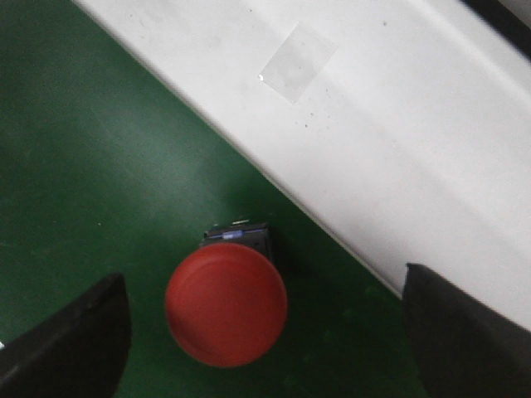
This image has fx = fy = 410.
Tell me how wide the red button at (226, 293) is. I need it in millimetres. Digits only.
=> 37
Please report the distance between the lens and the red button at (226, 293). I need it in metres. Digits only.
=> 0.121
